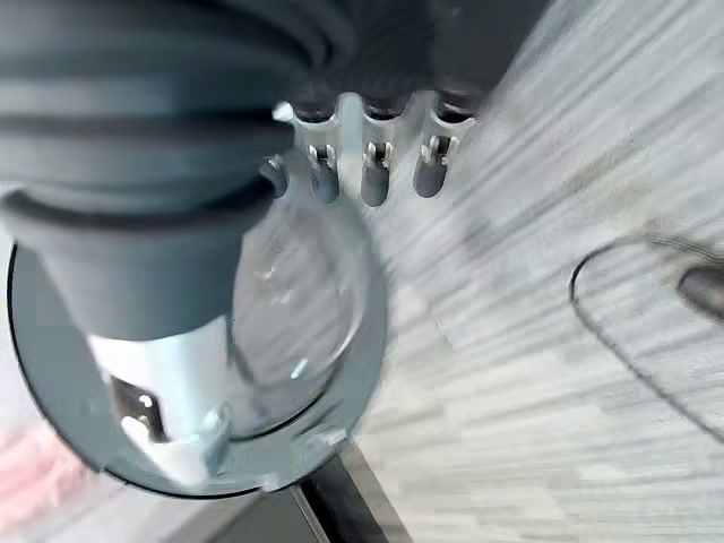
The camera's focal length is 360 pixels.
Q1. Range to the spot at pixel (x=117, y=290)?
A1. Looks like 0.077 m.

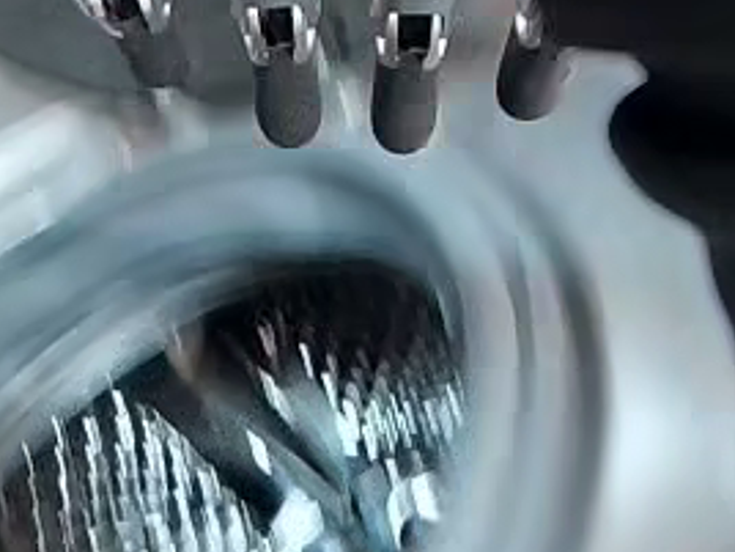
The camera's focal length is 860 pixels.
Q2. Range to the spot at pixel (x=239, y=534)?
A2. Looks like 0.650 m.

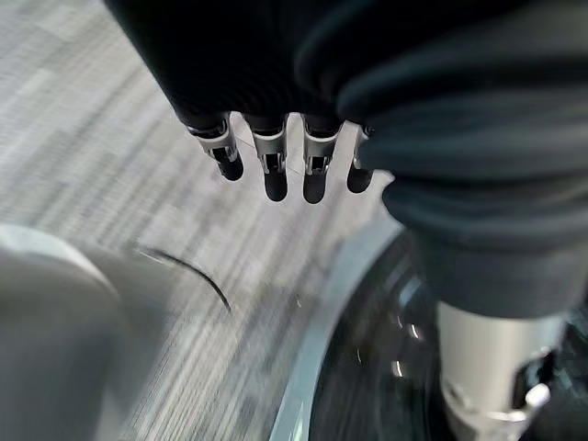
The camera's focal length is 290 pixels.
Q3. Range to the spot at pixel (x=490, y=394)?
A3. Looks like 0.075 m.

